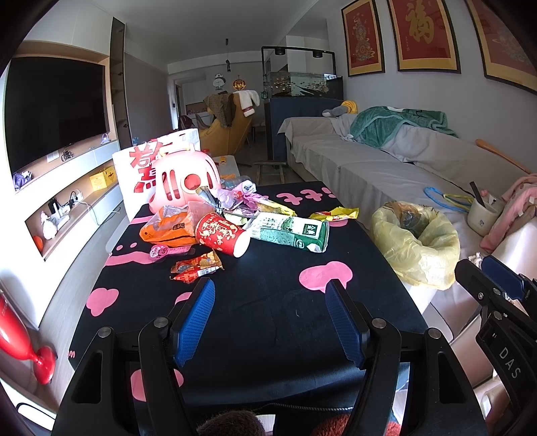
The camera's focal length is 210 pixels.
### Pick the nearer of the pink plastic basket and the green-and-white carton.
the green-and-white carton

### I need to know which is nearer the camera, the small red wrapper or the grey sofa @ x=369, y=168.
the small red wrapper

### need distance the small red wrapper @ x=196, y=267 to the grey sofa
1073 millimetres

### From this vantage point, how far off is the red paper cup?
353 millimetres

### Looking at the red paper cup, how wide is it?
56 millimetres

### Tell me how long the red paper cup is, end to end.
102 millimetres

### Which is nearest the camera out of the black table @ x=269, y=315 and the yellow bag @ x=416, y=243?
the black table

